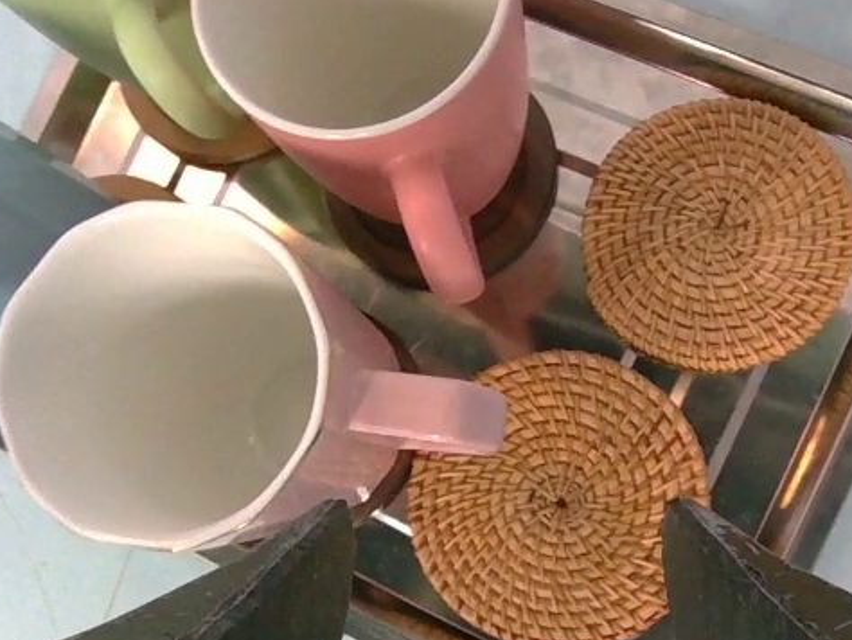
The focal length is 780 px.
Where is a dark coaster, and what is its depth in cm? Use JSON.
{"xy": [511, 220], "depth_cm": 28.3}
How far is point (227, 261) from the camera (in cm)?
20.4
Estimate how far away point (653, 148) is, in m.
0.281
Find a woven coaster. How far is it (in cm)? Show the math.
Location: (532, 516)
Edge pixels: (502, 638), (606, 360)
Apparent size = sqrt((606 - 502)^2 + (638 - 360)^2) = 297 px
Actual size: about 10.6 cm
Depth = focal length * actual size / apparent size = 780 * 10.6 / 297 = 27.8 cm
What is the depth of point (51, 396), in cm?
19.3
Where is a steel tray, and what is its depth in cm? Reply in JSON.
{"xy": [633, 54], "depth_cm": 29.2}
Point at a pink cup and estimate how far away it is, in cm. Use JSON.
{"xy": [378, 76], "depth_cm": 23.6}
